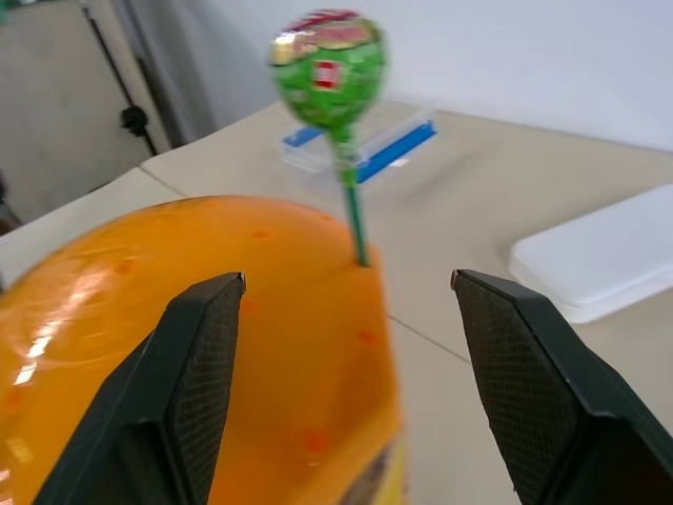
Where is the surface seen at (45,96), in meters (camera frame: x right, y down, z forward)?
(-0.583, -0.320, 0.840)

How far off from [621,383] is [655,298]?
305 mm

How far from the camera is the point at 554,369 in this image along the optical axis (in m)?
0.062

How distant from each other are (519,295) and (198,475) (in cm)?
6.5

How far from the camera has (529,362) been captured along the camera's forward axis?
67 millimetres

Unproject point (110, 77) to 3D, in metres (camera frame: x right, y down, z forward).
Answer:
(-0.469, -0.375, 0.879)

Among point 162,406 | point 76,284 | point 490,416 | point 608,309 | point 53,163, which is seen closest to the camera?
point 162,406

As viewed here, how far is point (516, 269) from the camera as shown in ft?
1.112

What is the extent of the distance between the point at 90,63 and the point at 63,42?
0.184 feet

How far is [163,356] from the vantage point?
0.212 feet

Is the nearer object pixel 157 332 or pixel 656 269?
pixel 157 332

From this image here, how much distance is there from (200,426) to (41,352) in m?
0.075

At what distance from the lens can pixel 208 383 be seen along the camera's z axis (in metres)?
0.073

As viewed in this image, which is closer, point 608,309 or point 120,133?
point 608,309

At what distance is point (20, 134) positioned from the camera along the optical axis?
844 millimetres

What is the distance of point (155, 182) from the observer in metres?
0.631

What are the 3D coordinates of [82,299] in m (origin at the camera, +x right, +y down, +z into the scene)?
(-0.075, 0.014, 0.124)

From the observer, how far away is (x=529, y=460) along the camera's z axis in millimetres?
67

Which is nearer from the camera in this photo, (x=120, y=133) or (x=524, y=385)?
(x=524, y=385)

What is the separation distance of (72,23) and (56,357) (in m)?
0.969

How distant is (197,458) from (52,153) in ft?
3.370

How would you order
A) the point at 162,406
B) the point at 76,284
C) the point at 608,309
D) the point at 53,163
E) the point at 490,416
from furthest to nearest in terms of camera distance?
1. the point at 53,163
2. the point at 608,309
3. the point at 76,284
4. the point at 490,416
5. the point at 162,406

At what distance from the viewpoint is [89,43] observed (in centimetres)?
84.6
